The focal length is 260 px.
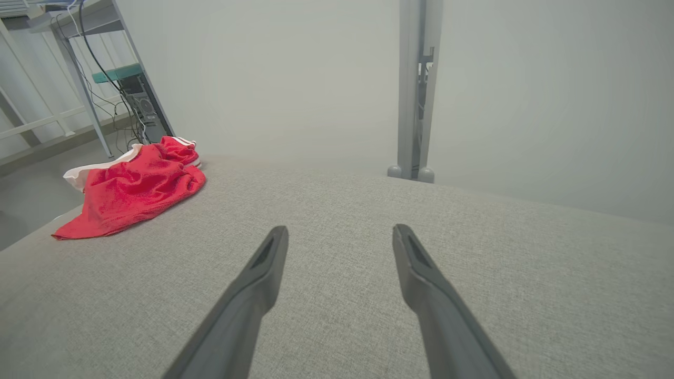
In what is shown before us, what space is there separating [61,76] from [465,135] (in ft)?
7.341

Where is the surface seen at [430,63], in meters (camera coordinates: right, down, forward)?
(0.186, -0.296, 0.518)

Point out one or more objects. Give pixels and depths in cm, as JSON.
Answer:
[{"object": "garment", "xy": [131, 192], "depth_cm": 36.7}]

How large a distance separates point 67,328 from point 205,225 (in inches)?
6.10

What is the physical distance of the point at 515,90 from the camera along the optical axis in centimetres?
47.3

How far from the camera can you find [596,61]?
394 mm

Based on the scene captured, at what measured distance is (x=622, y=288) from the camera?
193 mm

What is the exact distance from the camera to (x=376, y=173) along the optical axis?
0.722 meters

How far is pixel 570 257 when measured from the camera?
225 millimetres

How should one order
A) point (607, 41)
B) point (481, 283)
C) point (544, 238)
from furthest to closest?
point (607, 41), point (544, 238), point (481, 283)

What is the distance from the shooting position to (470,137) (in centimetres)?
56.0

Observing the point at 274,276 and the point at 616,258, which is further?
the point at 616,258

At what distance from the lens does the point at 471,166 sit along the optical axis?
594 millimetres

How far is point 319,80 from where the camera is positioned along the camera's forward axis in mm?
641

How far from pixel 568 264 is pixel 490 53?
0.418 metres

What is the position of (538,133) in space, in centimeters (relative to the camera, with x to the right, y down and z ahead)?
(38.7, -14.8, 49.2)

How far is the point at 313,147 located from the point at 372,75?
274 mm
